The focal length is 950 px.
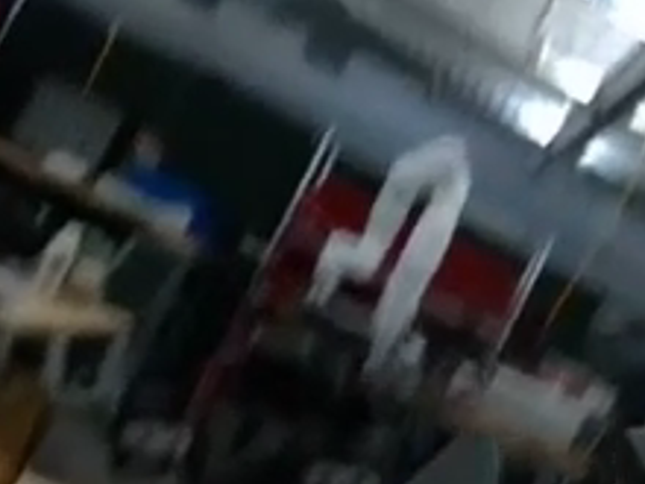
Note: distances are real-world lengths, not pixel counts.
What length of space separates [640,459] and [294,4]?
5025 millimetres

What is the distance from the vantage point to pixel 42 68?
4.88 metres

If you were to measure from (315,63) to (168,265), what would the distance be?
6.152 ft

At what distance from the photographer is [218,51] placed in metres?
4.93

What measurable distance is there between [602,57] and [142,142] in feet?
7.37

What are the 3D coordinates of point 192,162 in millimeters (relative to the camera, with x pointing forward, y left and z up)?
(4816, 608, 374)

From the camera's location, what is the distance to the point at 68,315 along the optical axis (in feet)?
7.77

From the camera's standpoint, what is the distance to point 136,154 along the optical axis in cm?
479.8

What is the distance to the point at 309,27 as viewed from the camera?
4.95m

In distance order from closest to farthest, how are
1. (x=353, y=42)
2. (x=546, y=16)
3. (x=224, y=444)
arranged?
(x=224, y=444), (x=546, y=16), (x=353, y=42)

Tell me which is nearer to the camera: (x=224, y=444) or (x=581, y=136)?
(x=224, y=444)

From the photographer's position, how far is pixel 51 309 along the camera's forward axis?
2.32m

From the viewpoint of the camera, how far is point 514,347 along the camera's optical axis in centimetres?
466.7

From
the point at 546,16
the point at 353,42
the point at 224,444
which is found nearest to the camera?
the point at 224,444

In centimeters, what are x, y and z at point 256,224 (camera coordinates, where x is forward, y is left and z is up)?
(475.9, 30.1, 7.8)

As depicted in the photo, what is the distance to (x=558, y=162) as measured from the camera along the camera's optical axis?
4.83 metres

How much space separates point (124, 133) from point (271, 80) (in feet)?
2.46

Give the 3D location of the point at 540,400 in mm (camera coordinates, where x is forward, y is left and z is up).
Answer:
(2658, -630, -456)

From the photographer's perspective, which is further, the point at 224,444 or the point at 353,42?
the point at 353,42

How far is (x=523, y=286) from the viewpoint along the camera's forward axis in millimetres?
4734

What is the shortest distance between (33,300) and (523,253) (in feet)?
9.83

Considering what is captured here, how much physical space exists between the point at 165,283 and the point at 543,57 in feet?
7.15
